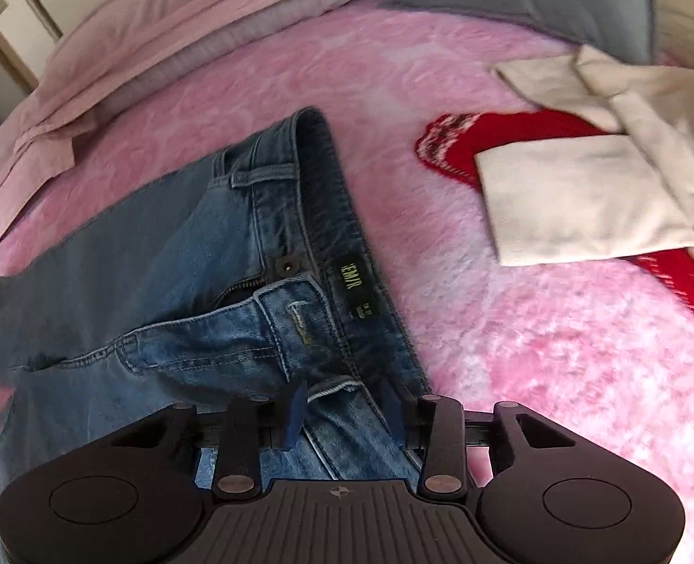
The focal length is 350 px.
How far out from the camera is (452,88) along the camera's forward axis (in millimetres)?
307

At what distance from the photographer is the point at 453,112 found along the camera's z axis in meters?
0.289

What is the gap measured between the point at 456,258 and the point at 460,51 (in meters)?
0.301

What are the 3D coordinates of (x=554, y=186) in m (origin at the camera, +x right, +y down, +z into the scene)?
(0.135, -0.064, 0.195)

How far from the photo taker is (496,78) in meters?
0.300

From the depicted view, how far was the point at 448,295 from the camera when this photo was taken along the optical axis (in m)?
0.201

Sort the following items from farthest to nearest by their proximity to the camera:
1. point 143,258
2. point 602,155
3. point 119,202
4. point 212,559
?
point 119,202 → point 143,258 → point 602,155 → point 212,559

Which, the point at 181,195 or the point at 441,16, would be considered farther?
the point at 441,16

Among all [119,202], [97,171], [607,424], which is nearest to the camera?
[607,424]

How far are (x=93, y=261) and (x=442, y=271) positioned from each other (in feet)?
1.184

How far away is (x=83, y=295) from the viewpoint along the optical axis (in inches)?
11.74

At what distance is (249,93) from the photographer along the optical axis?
403mm

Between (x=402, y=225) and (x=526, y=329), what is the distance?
0.108 metres

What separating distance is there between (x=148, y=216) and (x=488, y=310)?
12.84 inches

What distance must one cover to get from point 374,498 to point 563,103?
32.6cm

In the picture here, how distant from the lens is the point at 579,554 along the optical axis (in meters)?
0.032

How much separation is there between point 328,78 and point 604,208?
0.330 meters

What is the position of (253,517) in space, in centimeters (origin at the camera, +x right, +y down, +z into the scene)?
(-1.5, 3.8, 4.7)

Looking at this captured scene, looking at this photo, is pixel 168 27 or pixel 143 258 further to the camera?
pixel 168 27

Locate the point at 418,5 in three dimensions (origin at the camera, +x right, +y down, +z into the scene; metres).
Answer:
(0.113, -0.439, 0.422)

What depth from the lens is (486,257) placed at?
206mm

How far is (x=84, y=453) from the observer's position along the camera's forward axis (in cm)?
5.3

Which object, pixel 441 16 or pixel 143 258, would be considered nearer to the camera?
pixel 143 258
